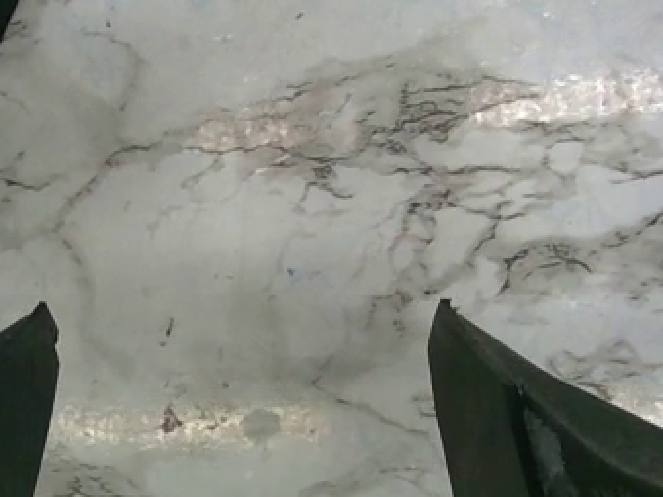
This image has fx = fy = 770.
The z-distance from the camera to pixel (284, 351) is 9.7 inches.
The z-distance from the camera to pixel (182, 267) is 9.8 inches.
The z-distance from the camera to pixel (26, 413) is 5.0 inches.
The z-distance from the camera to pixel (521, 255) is 9.2 inches.
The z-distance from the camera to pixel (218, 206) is 9.7 inches.
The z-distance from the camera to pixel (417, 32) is 9.2 inches.
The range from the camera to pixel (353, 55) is 9.3 inches.
